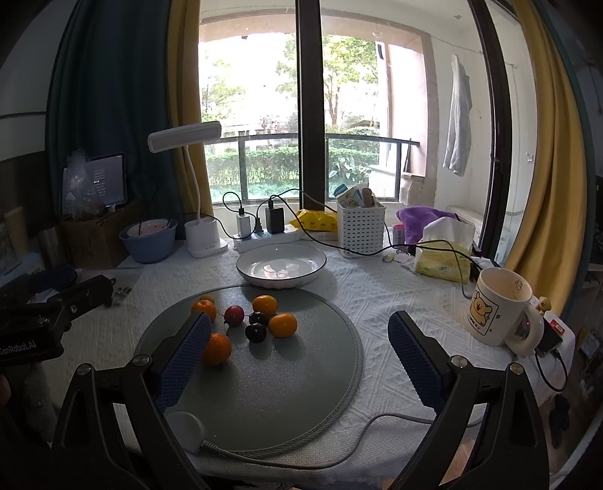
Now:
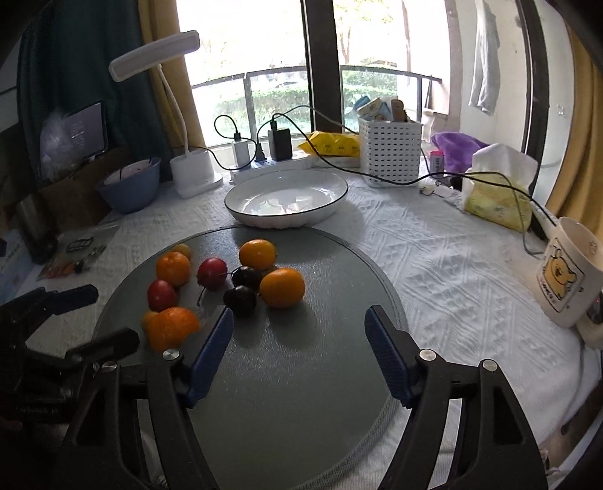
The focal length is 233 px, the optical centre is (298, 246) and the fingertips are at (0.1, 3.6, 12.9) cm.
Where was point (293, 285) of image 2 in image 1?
[290, 323]
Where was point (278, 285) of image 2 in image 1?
[280, 323]
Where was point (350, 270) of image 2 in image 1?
[326, 316]
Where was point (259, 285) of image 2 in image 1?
[268, 323]
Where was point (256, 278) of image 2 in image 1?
[265, 319]
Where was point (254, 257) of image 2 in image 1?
[263, 306]
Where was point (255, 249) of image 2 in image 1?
[263, 301]
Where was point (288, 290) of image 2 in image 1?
[287, 326]
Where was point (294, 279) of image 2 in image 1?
[291, 320]
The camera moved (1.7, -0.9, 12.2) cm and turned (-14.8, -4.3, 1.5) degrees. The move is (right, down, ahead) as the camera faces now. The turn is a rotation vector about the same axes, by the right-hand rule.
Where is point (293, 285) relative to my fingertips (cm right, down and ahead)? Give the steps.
In image 1: (290, 323)
Lens distortion: too large to triangulate
Depth by eye ~ 18.0 cm
Right of the camera = (x - centre x) * depth / focal length = (293 - 298) * 18.0 / 233 = -0.4 cm
Down from the camera = (y - centre y) * depth / focal length = (285 - 246) * 18.0 / 233 = 3.0 cm
From the fingertips = (right, down, depth) - fingertips = (-0.4, 3.0, 18.0) - (0.1, 3.6, 12.9) = (-0.5, -0.6, 5.1) cm
Would the fingertips close on that exact spot? no
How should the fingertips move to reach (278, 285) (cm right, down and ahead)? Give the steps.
In image 1: (280, 323)
Lens distortion: too large to triangulate
Depth by eye ~ 17.9 cm
Right of the camera = (x - centre x) * depth / focal length = (278 - 298) * 17.9 / 233 = -1.5 cm
Down from the camera = (y - centre y) * depth / focal length = (285 - 246) * 17.9 / 233 = 3.0 cm
From the fingertips = (right, down, depth) - fingertips = (-1.5, 3.0, 17.9) - (0.1, 3.6, 12.9) = (-1.6, -0.6, 5.0) cm
Would the fingertips close on that exact spot? no
